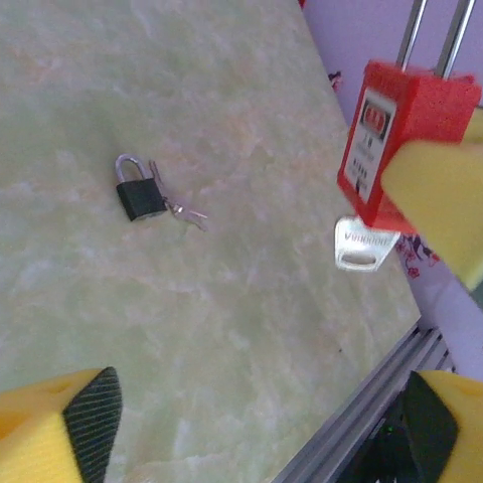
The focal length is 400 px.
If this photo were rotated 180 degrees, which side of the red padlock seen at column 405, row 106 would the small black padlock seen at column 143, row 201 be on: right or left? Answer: Right.
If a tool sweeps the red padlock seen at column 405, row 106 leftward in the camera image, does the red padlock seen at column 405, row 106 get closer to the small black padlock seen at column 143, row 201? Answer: Yes.
